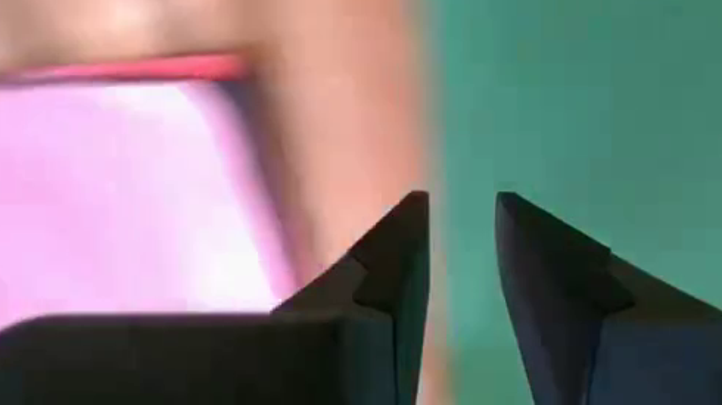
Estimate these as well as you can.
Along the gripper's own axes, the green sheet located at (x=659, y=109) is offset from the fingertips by six centimetres to the right, one centimetre up and four centimetres forward.
